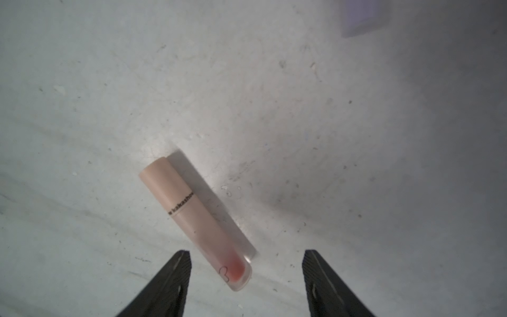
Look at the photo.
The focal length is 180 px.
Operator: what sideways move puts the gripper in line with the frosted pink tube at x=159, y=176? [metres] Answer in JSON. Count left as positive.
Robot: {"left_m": 0.054}
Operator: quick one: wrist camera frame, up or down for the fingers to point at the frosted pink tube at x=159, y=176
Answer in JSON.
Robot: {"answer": "up"}
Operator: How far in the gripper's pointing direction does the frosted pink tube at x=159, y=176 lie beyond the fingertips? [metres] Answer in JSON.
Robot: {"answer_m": 0.029}
